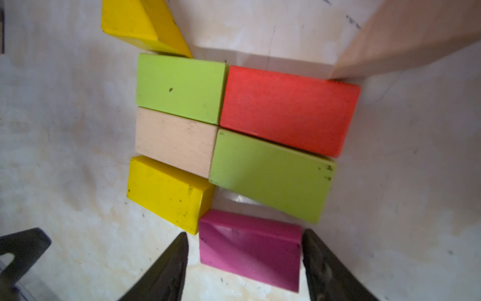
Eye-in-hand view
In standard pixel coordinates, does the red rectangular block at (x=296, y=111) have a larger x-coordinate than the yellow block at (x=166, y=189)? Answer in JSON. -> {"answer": "yes"}
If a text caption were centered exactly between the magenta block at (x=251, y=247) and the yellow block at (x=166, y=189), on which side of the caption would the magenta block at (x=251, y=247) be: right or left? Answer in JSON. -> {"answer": "right"}
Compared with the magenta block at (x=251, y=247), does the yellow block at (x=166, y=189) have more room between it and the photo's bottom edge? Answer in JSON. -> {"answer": "yes"}
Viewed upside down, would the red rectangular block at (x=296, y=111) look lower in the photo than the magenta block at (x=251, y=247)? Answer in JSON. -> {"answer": "yes"}
